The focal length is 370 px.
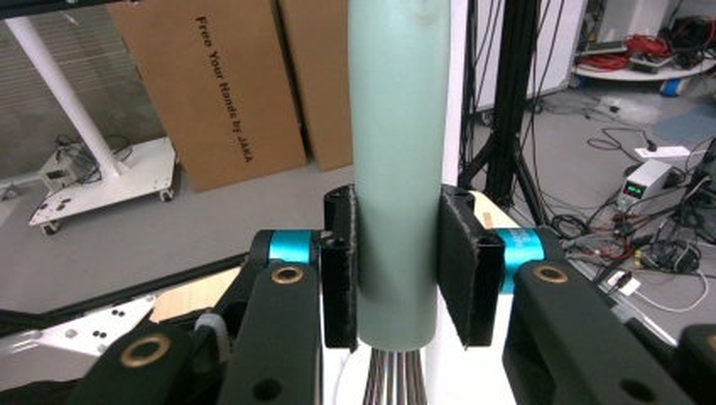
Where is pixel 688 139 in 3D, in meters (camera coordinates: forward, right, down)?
(1.894, 1.716, -0.325)

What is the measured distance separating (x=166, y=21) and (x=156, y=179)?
35.48 inches

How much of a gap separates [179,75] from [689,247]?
2.165 metres

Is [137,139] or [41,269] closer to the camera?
[41,269]

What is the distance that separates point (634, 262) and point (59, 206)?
8.973 ft

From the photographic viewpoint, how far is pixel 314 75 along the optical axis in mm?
1763

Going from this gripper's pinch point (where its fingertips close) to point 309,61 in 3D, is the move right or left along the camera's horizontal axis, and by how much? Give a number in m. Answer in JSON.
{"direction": "left", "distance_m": 0.234}

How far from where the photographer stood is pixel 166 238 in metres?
1.800

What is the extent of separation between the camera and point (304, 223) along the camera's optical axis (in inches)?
68.97

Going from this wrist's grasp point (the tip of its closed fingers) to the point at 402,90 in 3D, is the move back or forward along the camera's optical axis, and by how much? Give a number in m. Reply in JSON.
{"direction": "back", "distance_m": 0.028}

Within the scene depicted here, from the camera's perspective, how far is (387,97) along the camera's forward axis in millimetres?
85

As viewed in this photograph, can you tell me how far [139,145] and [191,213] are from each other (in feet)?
3.019

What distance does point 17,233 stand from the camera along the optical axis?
200.8 cm

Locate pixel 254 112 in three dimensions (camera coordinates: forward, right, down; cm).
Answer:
(187.9, -53.2, -45.9)

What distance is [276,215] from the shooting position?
71.95 inches

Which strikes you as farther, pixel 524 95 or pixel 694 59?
pixel 694 59

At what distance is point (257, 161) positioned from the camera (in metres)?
2.043

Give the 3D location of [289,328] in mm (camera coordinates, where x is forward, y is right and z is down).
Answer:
(56, -10, 19)

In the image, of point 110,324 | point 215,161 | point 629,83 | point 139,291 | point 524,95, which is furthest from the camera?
point 629,83

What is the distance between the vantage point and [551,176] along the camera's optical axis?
1799 mm

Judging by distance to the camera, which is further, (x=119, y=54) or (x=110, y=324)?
(x=119, y=54)

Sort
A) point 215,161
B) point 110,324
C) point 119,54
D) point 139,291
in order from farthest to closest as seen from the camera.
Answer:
point 119,54, point 215,161, point 139,291, point 110,324

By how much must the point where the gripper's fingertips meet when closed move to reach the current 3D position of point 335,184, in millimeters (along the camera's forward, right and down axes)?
(1861, -131, -98)

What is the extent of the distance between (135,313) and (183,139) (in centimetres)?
172.1

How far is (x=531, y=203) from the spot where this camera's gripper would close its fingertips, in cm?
148.3

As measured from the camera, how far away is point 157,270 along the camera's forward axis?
162.5cm

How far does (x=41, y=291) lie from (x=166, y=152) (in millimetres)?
1021
